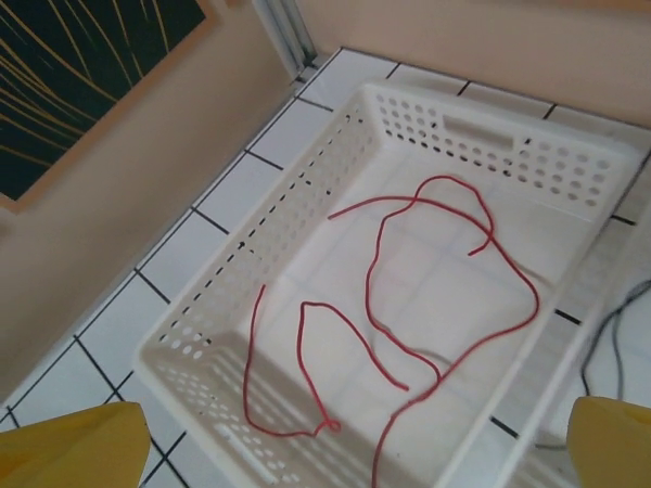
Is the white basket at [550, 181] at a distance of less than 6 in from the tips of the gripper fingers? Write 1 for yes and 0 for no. 0
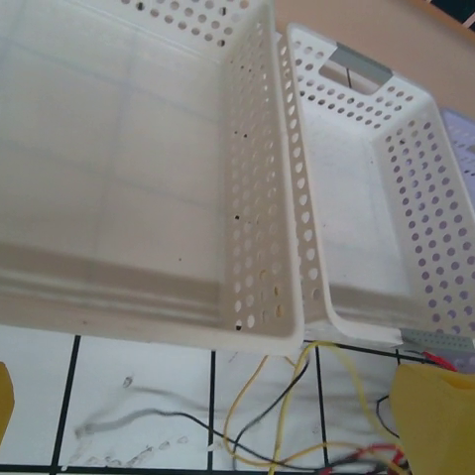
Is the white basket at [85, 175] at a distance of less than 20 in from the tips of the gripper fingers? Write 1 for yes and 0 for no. 1
